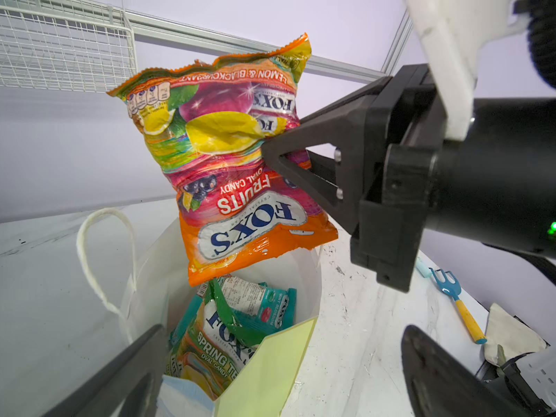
- in gripper-cam coordinates, is the bag at (206,112) an up move or a down move?
- Up
- How far forward, along the gripper's axis, is the bag at (206,112) from the tips of the jaws? Answer in centimeters.
- 8.6 cm
- Which way to the bag at (206,112) from the tool tip, left or right?
- Left
